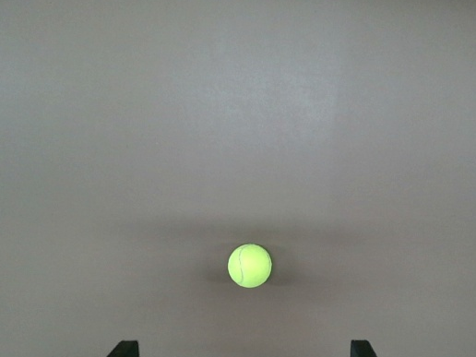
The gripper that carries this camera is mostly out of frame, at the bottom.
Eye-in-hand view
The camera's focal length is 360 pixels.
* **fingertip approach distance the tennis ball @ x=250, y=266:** 33.6 centimeters
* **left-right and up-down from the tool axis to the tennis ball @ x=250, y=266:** left 1.6 centimeters, down 4.3 centimeters
